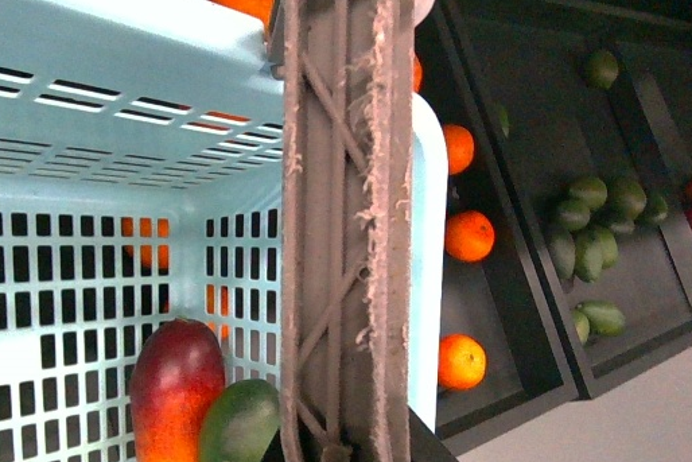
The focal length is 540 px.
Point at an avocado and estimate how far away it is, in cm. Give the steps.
Position in the image: (605, 317)
Opposite edges: (592, 301), (615, 334)
Span in the image = sqrt((615 - 592)**2 + (334 - 301)**2) = 40 px
Physical span ~ 6.5 cm
Distance = focal length * physical span / span in the image = 540 * 6.5 / 40 = 87.8 cm
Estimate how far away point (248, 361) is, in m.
0.338
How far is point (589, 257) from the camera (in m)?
0.871
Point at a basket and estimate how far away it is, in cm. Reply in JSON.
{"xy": [63, 135], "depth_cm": 21.9}
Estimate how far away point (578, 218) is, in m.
0.866
